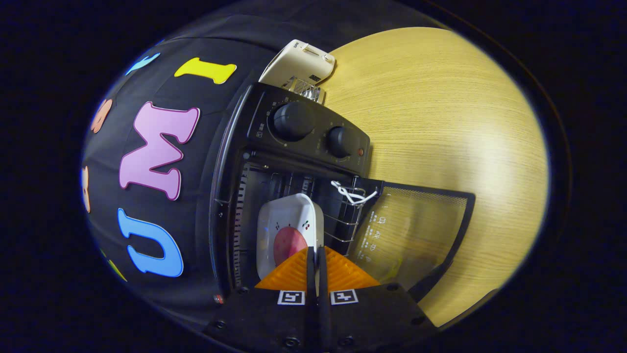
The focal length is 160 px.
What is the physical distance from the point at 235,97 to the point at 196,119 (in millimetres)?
177

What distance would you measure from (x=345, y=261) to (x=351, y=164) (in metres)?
0.113

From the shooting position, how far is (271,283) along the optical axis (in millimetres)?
81

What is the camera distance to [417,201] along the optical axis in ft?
0.549

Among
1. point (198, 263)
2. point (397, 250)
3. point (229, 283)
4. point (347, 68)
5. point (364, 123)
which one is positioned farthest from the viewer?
point (198, 263)

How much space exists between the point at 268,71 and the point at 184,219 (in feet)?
1.894

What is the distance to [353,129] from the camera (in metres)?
0.164

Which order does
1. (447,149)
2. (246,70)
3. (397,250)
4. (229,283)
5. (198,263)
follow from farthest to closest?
(246,70) → (198,263) → (397,250) → (447,149) → (229,283)

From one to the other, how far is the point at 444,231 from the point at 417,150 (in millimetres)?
120

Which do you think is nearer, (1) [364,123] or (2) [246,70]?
(1) [364,123]

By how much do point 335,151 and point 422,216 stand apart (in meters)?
0.135

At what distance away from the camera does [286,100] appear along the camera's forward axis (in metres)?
0.115

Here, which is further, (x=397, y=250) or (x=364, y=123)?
(x=364, y=123)

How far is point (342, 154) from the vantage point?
15.4cm

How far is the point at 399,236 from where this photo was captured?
0.175 meters

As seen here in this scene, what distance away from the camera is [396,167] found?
0.199 metres

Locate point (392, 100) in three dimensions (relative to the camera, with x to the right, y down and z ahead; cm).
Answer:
(11.9, -15.2, 20.7)

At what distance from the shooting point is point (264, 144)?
112mm

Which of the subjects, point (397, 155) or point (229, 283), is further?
point (397, 155)

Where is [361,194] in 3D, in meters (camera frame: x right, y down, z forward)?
(0.050, 0.016, 0.180)

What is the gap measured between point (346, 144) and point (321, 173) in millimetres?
41

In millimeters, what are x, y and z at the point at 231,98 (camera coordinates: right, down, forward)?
(-325, -364, 461)

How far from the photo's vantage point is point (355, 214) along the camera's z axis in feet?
0.615
